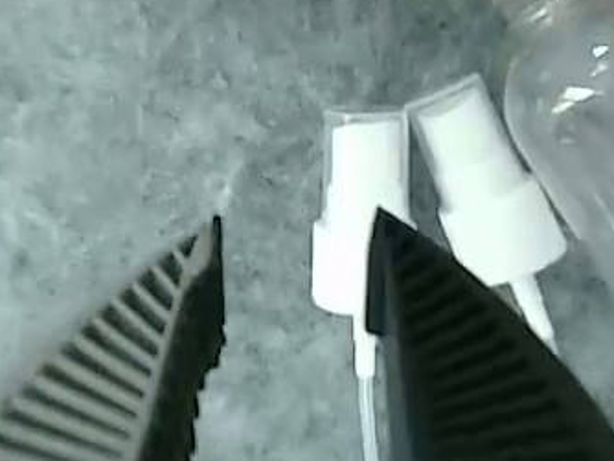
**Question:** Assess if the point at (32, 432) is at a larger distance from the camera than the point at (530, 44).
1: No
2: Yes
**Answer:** 1

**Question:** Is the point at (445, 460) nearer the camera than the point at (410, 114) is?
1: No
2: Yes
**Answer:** 2

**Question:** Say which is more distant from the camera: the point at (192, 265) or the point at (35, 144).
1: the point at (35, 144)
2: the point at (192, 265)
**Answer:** 1

